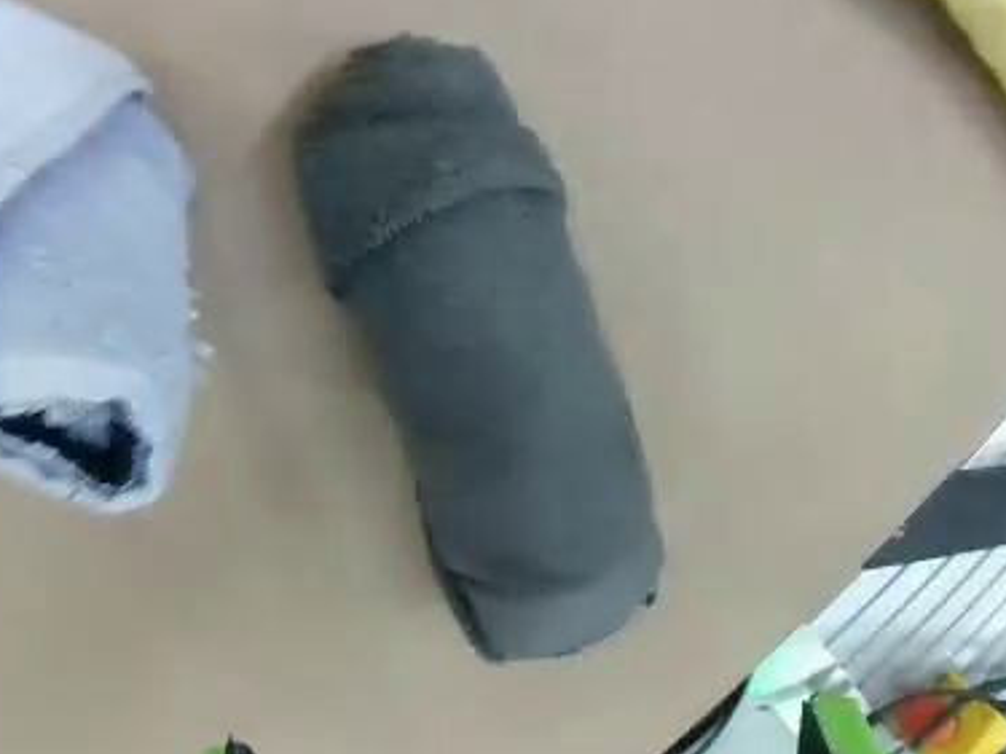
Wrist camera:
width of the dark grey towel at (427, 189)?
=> 6.7 cm.
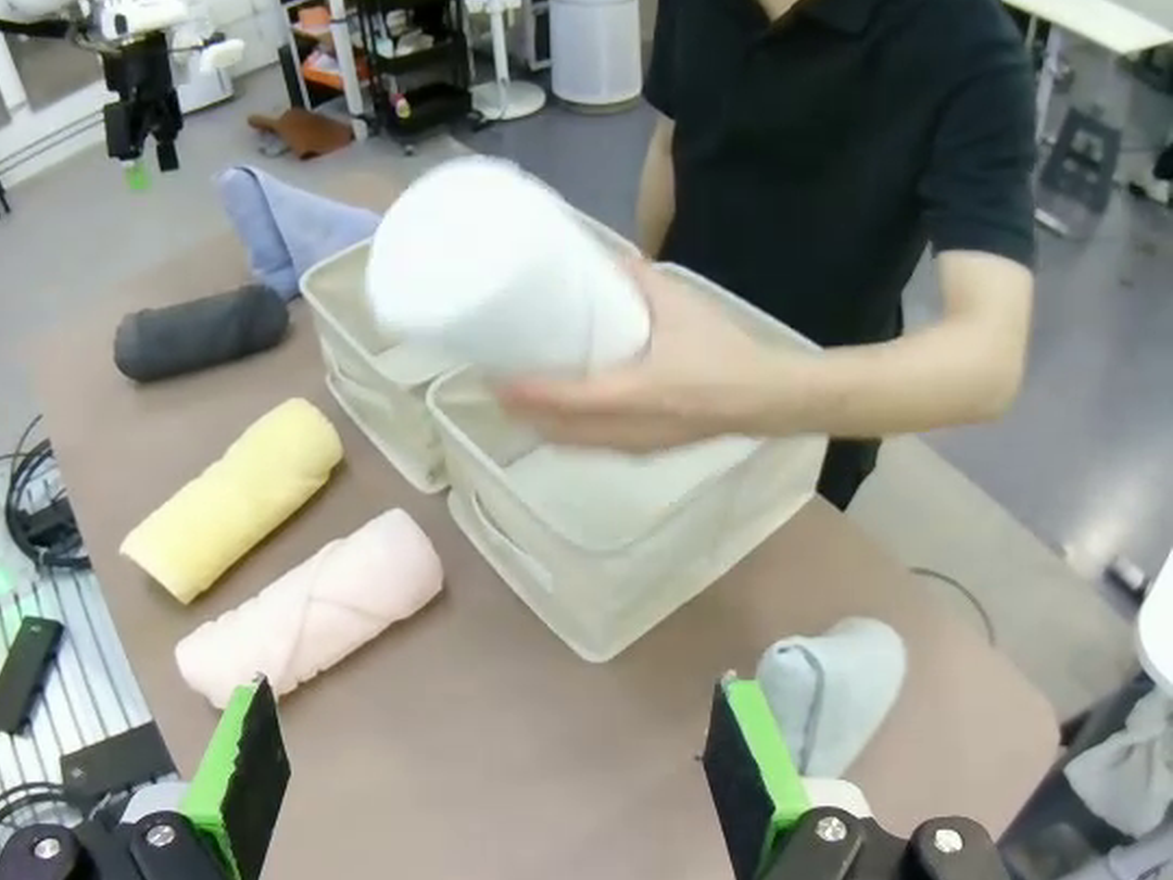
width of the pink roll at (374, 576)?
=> 7.6 cm.
